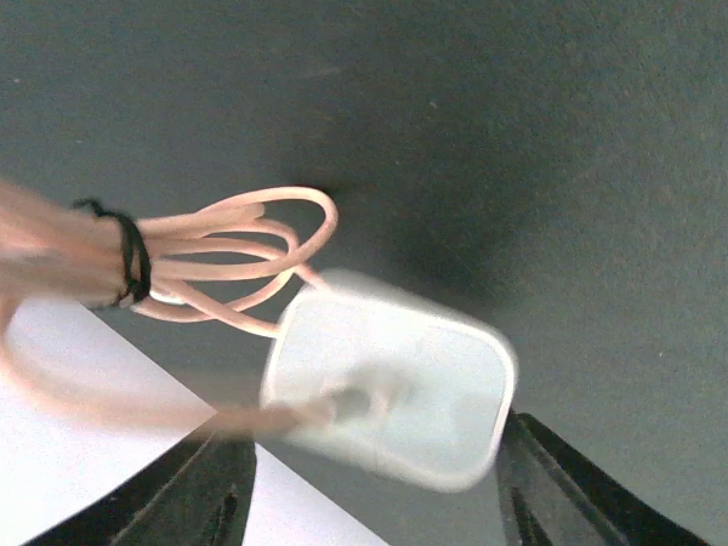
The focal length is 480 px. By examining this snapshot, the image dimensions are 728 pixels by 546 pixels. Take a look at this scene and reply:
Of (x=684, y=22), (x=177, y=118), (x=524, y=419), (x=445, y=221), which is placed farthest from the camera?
(x=177, y=118)

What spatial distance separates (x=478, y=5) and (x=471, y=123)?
21mm

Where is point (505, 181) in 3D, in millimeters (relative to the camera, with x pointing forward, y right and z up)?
(99, 30, 19)

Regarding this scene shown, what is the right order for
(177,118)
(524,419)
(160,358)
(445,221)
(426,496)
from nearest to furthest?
1. (524,419)
2. (445,221)
3. (177,118)
4. (426,496)
5. (160,358)

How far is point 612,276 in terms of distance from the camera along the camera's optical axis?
10.0 centimetres

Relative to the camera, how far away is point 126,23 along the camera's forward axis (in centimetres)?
12.0

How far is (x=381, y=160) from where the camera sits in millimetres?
110

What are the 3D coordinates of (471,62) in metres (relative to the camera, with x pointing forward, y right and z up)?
(0.088, 0.020, 0.039)

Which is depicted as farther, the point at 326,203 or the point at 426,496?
the point at 426,496

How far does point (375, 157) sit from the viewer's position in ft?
0.361

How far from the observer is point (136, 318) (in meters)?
0.217

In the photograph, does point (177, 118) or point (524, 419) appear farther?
point (177, 118)

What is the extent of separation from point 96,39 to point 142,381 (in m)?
0.206

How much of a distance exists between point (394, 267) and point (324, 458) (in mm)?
133

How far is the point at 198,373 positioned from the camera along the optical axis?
223 mm

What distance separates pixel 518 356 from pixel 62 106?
6.31 inches

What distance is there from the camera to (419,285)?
0.421ft

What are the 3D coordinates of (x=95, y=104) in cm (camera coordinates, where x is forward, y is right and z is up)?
(14.5, -8.2, 5.1)

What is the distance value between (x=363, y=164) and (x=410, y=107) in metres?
0.019

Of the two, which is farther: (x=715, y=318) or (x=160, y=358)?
(x=160, y=358)

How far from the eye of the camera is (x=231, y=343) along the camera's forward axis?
190 millimetres

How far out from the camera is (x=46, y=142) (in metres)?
0.171

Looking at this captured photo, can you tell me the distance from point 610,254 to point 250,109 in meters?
0.090
